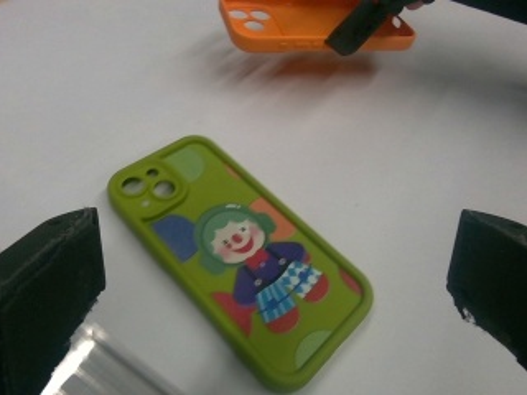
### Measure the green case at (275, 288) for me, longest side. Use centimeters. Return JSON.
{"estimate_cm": 14.9}

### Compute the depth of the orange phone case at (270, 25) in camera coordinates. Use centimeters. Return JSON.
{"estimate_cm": 28.7}

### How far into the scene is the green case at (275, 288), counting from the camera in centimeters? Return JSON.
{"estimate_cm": 18.1}

